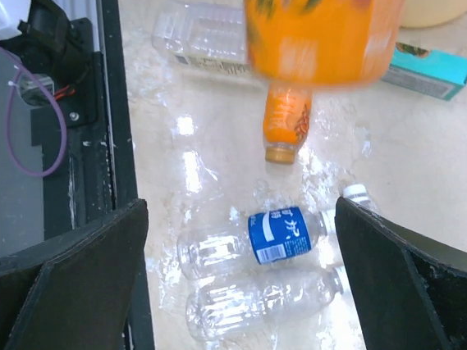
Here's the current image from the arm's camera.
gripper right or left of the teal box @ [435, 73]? left
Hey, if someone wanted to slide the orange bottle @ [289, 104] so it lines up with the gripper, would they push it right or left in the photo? left
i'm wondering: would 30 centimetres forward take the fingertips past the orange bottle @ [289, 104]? Yes
